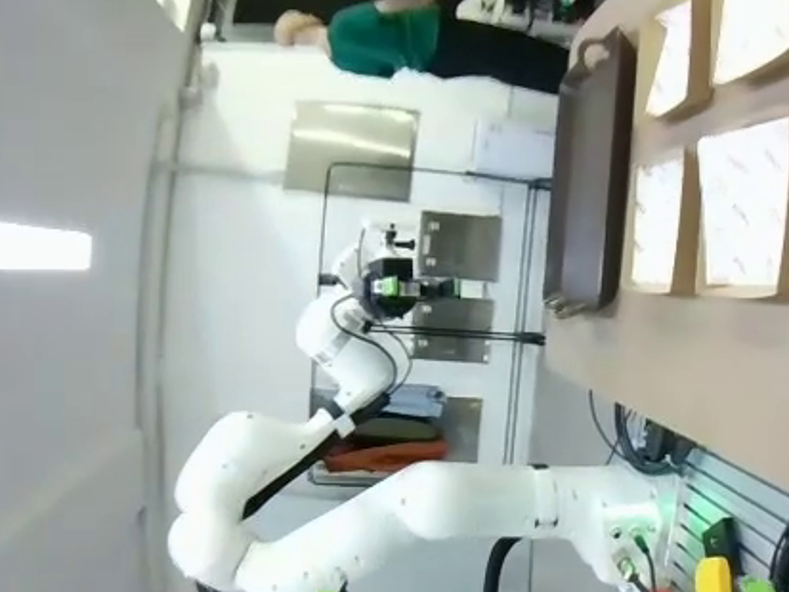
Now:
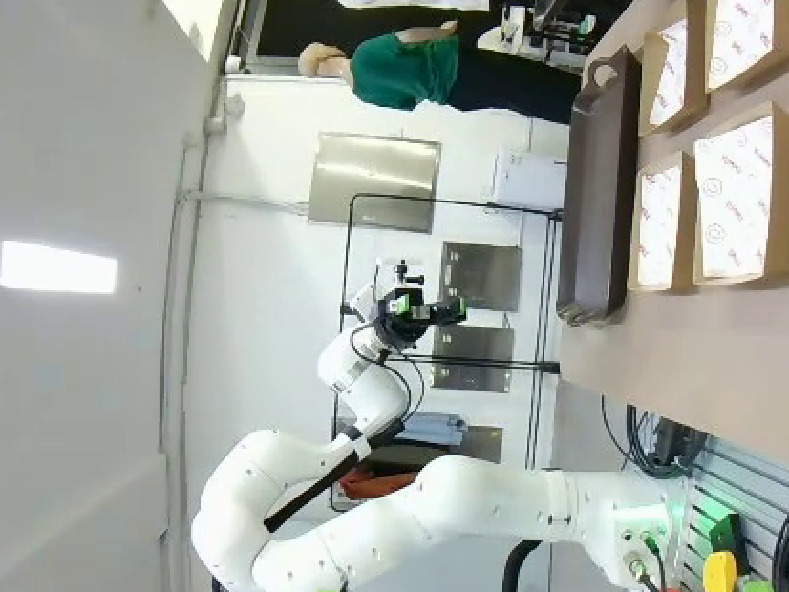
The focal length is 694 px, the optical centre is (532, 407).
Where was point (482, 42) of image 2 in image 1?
[462, 11]
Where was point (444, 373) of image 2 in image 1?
[423, 344]
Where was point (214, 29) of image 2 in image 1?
out of view
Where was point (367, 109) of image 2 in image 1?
[344, 77]
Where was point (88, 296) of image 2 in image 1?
[61, 273]
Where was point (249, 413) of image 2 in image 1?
[226, 386]
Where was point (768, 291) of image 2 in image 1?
[778, 306]
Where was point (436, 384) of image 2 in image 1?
[416, 355]
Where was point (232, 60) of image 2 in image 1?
[207, 28]
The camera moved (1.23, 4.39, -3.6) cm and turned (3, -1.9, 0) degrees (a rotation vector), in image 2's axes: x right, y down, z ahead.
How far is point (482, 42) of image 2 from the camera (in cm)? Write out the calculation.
In image 1: (462, 11)
Lens distortion: too large to triangulate
Depth by eye ≈ 295.7 cm
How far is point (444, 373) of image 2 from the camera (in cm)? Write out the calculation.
In image 1: (423, 344)
Lens distortion: small
Corrected for the turn = (423, 344) rotated by (-3, 1.9, 0) degrees = (447, 381)
Shift in y = 381 - 373 = 8 px, too small to triangulate
Depth by eye ≈ 432.6 cm
